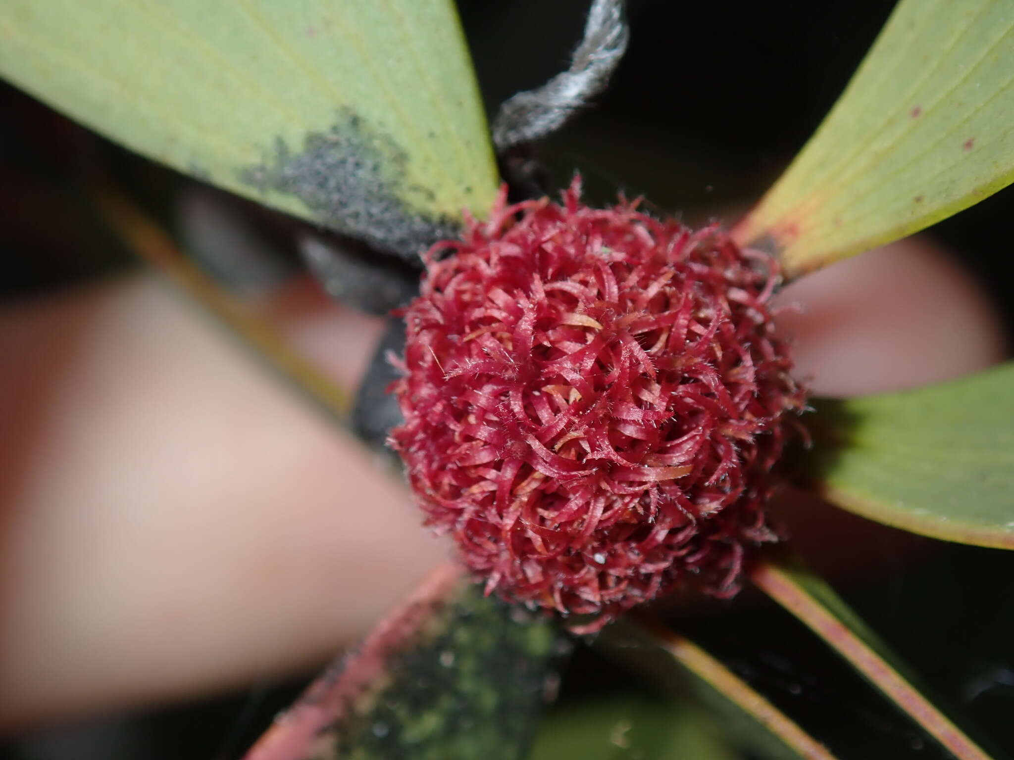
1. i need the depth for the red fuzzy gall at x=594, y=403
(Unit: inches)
That's 1.5 inches.
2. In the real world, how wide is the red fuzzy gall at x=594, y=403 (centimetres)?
About 1.6 centimetres, judging by the image.
